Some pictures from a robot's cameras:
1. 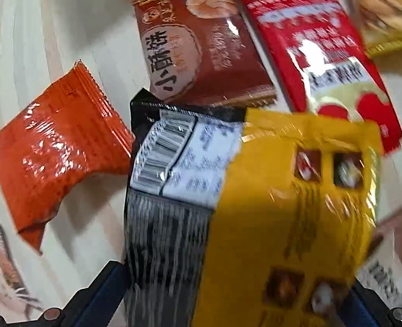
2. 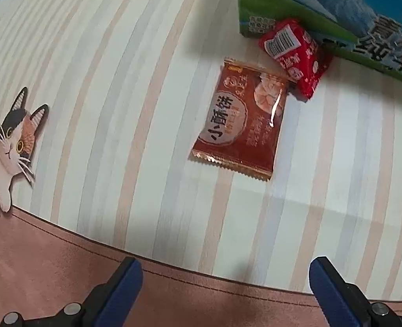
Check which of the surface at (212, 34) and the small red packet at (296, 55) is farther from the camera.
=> surface at (212, 34)
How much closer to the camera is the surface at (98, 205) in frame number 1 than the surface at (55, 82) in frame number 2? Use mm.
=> 99
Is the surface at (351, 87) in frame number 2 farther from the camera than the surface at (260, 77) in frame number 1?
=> yes
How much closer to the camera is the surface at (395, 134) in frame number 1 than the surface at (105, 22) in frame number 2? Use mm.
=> 148
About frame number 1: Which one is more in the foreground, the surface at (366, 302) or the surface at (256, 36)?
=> surface at (366, 302)
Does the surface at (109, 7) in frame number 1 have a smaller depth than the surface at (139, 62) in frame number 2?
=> yes
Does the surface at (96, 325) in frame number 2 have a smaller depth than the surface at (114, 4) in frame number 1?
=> yes
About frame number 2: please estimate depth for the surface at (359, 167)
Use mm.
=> 189
